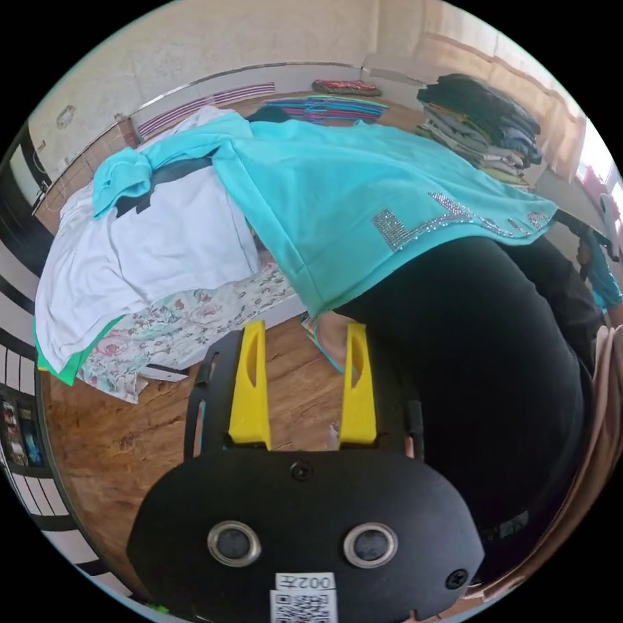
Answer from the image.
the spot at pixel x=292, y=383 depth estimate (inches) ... 32.6
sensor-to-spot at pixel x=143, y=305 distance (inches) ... 10.5
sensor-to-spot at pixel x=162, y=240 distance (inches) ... 9.0
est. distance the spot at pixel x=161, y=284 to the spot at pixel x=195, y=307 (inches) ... 4.6
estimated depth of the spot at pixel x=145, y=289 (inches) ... 10.3
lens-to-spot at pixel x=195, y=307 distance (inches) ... 15.1
